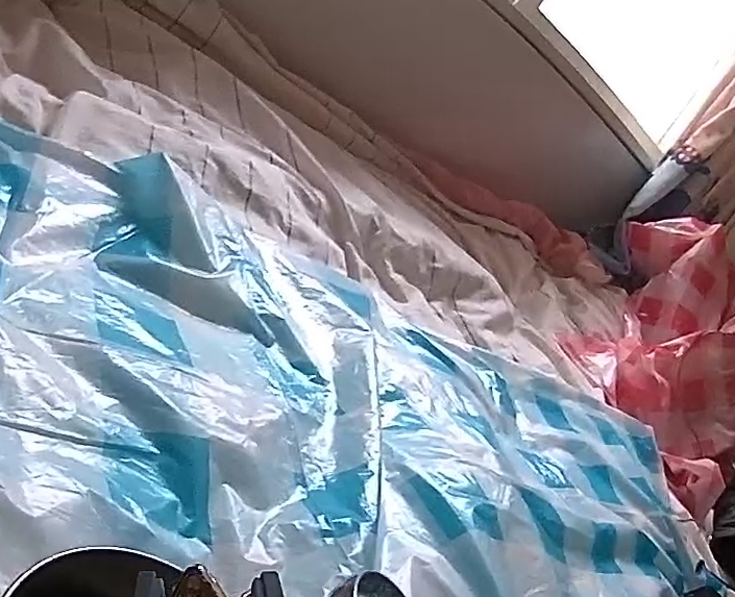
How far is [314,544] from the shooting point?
0.956 ft

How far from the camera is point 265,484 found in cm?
31.5

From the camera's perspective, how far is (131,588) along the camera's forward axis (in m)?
0.176

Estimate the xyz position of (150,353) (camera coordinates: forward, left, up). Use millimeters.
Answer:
(334, 117, -29)

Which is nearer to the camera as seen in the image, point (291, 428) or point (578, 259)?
point (291, 428)

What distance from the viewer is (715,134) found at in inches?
51.52

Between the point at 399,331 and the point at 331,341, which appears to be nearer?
the point at 331,341

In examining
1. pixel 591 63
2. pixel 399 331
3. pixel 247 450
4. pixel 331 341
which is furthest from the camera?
pixel 591 63

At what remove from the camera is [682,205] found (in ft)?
4.457

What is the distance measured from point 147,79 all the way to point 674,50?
1.338 m

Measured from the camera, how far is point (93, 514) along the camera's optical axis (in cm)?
22.5

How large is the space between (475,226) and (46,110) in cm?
85.6

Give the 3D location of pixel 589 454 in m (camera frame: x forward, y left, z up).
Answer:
(0.708, -0.266, -0.166)

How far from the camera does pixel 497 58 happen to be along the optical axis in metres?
1.190

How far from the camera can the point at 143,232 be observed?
0.445 metres

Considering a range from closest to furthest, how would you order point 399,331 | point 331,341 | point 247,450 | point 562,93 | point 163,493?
point 163,493
point 247,450
point 331,341
point 399,331
point 562,93

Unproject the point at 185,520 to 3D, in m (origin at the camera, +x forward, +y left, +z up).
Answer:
(0.265, 0.079, -0.098)

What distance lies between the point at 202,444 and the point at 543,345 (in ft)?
2.456

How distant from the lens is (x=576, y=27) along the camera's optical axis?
135.0cm

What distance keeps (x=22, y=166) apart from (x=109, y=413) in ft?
0.765

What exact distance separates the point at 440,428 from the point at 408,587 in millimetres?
186

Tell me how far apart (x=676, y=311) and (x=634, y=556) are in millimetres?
747

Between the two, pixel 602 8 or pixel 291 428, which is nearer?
pixel 291 428
